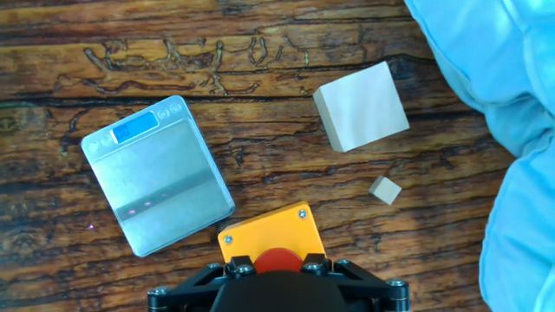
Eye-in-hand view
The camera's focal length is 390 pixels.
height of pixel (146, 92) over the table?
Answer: It's 0.0 centimeters up.
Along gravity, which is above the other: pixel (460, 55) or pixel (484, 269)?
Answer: It's pixel (460, 55).
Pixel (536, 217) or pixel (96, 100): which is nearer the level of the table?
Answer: Pixel (96, 100) is lower.
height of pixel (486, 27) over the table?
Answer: Its height is 8.7 centimeters.
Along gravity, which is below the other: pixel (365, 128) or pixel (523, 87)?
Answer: It's pixel (365, 128).
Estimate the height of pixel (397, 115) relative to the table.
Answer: It's 6.1 centimeters up.
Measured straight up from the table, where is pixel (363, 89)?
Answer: Its height is 6.1 centimeters.
